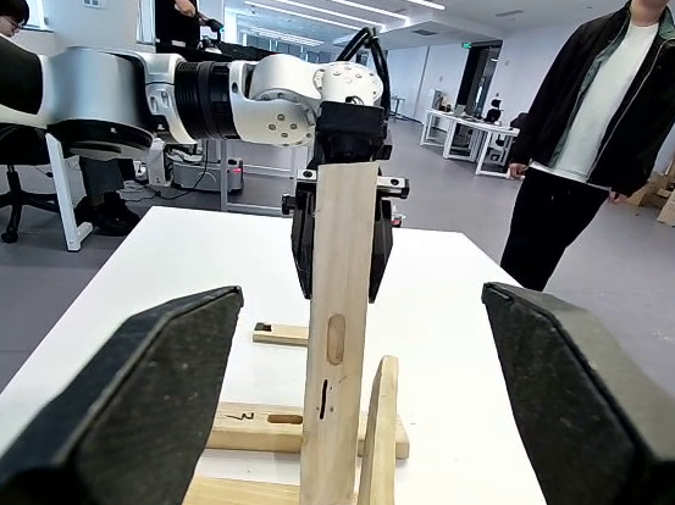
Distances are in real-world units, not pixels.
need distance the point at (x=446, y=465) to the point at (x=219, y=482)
About 0.186 m.
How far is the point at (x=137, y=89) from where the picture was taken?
I'd estimate 0.302 m.
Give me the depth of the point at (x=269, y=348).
Roughly 0.429 m from the viewpoint.
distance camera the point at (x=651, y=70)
The camera is 1.108 m from the point at (x=651, y=70).
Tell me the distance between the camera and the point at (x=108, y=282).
0.530 m, roughly.
